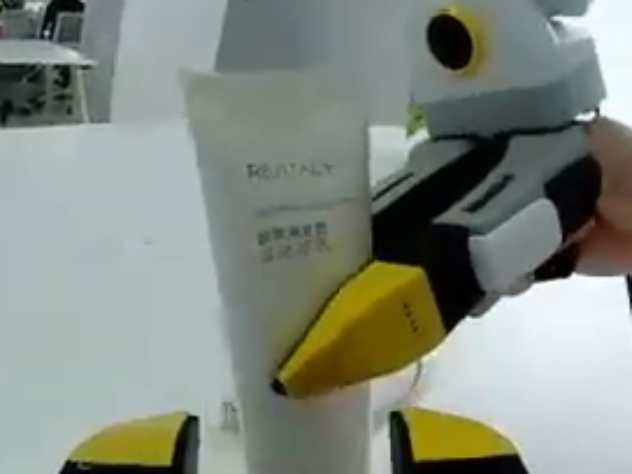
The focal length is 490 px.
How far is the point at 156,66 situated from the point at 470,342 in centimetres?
267.0

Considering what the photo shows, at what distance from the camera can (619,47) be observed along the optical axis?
197.6 centimetres

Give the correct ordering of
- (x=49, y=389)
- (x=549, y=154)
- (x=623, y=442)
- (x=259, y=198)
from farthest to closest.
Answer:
(x=623, y=442)
(x=49, y=389)
(x=549, y=154)
(x=259, y=198)

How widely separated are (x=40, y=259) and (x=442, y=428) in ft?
1.673

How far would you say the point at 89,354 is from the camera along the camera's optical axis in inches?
14.87

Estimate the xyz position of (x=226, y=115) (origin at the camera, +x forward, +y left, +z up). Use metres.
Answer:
(0.125, 0.023, 0.032)

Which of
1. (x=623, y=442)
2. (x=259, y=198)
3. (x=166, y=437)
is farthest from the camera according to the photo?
(x=623, y=442)

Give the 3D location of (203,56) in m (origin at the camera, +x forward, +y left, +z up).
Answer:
(2.873, 0.702, 1.123)

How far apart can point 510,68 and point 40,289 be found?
0.459m

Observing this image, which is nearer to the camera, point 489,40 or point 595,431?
point 489,40

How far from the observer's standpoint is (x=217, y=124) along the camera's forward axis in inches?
4.86

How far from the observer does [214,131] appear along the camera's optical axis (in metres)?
0.123

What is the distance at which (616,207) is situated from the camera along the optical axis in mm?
179

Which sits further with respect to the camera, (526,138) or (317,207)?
(526,138)

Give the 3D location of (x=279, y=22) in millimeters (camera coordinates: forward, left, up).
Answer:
(3283, 248, 1538)

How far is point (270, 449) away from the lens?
0.449 feet

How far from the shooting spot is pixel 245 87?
127 mm

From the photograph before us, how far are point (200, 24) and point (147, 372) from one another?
2814 millimetres

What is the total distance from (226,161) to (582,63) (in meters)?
0.137

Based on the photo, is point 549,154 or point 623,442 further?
point 623,442

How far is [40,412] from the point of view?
30.4 cm

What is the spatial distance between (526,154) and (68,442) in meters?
0.325

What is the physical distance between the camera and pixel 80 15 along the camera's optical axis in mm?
3285
